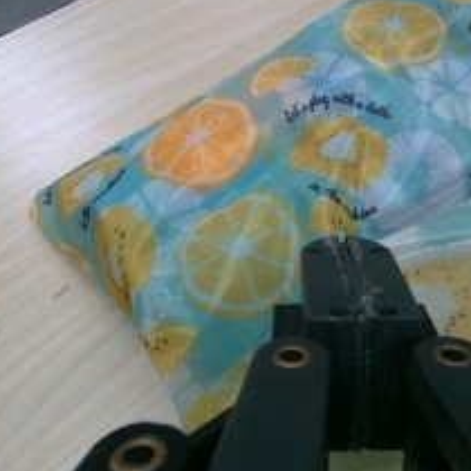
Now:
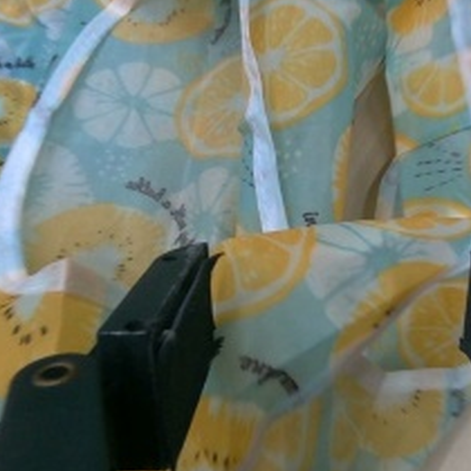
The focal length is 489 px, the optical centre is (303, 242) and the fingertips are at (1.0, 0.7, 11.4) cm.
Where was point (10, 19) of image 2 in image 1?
[372, 59]
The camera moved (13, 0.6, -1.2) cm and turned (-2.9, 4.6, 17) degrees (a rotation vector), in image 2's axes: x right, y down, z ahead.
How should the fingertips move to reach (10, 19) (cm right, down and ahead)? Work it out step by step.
Match in image 1: (372, 59)
Lens distortion: small
With the camera's turn undone = (372, 59) rotated by (2.9, -4.6, -17) degrees = (273, 25)
Disparity in x = 273 − 10 = 263 px
Pixels from centre = 273 − 303 = -30 px
Depth = (focal length × move right − pixels from centre × move ahead) ÷ disparity = (489 × 13 − (-30) × (-1.2)) ÷ 263 = (6357 − 36) ÷ 263 = 6321 ÷ 263 = 24.0 cm
Right of the camera ≈ -14.6 cm
Down from the camera ≈ -11.1 cm
Offset = (right, down, depth) − fingertips = (-14.6, -11.1, 24.0) − (1.0, 0.7, 11.4) = (-15.6, -11.8, 12.6) cm
Between the fingers? no
